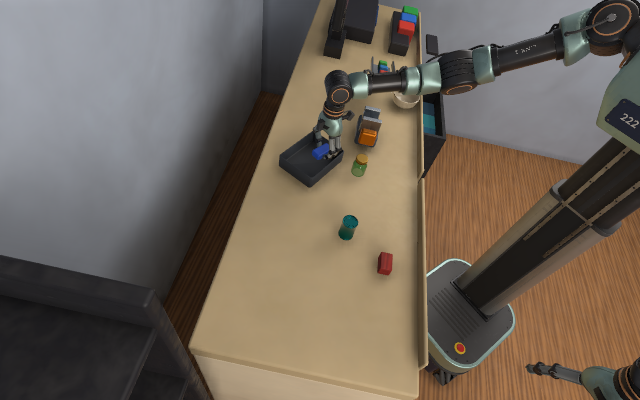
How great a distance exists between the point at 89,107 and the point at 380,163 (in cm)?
88.1

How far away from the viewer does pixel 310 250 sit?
3.371ft

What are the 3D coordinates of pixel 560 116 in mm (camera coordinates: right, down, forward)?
(1691, -587, 2543)

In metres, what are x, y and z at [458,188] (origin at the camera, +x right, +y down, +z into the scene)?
(0.946, -0.079, 2.470)

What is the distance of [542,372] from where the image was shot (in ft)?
2.24

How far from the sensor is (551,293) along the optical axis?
81.53 inches

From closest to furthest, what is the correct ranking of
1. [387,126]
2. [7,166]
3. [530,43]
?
[7,166], [530,43], [387,126]

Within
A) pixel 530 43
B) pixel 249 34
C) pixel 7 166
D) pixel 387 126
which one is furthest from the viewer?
pixel 249 34

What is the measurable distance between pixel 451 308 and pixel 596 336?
97.4cm

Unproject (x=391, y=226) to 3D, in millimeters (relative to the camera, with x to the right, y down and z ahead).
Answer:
(222, 82, 1123)

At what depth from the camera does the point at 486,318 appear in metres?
1.63

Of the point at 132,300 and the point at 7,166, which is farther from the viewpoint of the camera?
the point at 7,166

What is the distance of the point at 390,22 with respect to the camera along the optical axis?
193.2 cm

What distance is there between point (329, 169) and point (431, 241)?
1.20m

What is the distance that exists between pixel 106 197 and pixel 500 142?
8.873 ft

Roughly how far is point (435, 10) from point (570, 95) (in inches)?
43.61

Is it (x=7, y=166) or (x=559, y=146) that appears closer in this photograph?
(x=7, y=166)

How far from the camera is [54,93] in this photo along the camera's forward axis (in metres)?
0.77

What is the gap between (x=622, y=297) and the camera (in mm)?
2129

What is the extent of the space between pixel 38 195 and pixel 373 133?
0.94m

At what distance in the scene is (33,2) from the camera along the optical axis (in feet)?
2.19

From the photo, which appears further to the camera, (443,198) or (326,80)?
(443,198)

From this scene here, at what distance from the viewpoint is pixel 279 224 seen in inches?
41.92
